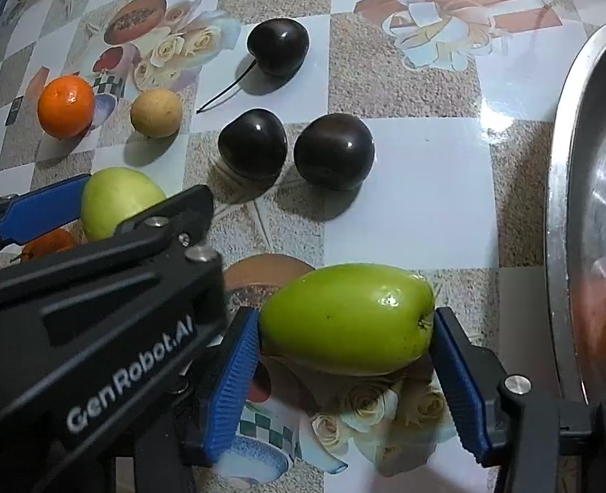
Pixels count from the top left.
Is it point (401, 347) or point (417, 418) that's farther from the camera?
=> Point (417, 418)
please estimate depth for point (136, 161)
(Unit: inches)
=> 6.6 inches
For this image, determine the depth of point (243, 383). (Unit: inches)
=> 3.9 inches
In terms of distance to the camera, which is greater: point (213, 137) or point (87, 187)?
=> Point (213, 137)
